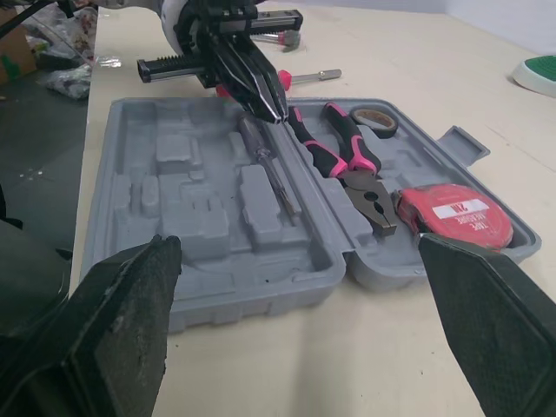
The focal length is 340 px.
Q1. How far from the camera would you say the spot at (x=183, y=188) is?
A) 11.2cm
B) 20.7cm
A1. B

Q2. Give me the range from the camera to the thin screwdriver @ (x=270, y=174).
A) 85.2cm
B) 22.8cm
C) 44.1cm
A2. B

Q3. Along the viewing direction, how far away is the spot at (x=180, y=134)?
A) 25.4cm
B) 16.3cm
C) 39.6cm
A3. A

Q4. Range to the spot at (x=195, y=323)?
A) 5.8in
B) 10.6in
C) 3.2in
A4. A

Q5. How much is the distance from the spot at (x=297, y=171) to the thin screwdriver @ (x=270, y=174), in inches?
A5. 0.7in

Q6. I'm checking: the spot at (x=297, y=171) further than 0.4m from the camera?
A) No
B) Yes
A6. A

